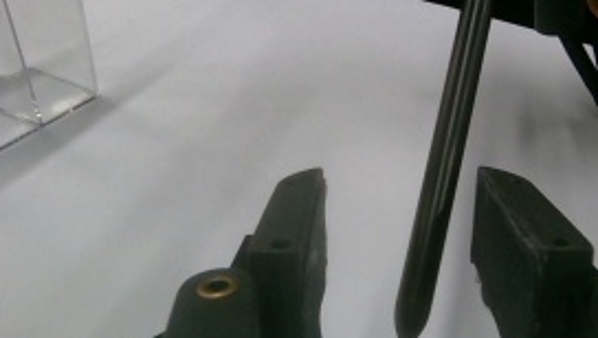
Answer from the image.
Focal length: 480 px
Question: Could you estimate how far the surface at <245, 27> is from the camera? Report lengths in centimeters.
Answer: 39.3cm

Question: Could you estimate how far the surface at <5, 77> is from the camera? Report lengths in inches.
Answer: 9.3in

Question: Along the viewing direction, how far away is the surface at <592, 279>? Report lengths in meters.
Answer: 0.067m

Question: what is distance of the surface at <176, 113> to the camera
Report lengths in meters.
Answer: 0.290m

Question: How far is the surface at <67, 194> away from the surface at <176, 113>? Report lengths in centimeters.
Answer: 8.2cm

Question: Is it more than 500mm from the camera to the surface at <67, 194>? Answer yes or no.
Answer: No

